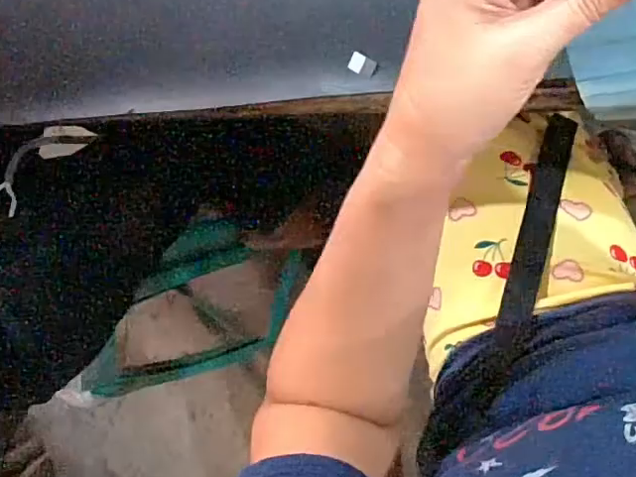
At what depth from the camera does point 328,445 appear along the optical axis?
0.335m

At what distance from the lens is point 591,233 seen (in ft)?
1.341

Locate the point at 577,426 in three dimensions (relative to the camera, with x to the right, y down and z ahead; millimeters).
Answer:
(120, 98, 274)

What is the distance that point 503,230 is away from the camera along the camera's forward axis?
426mm

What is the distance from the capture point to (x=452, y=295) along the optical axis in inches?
17.73

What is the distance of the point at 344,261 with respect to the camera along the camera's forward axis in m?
0.286

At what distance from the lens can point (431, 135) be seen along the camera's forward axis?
0.745 feet

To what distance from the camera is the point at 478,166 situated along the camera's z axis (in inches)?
17.82

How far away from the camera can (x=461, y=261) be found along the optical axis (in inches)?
17.62

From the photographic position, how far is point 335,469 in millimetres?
290
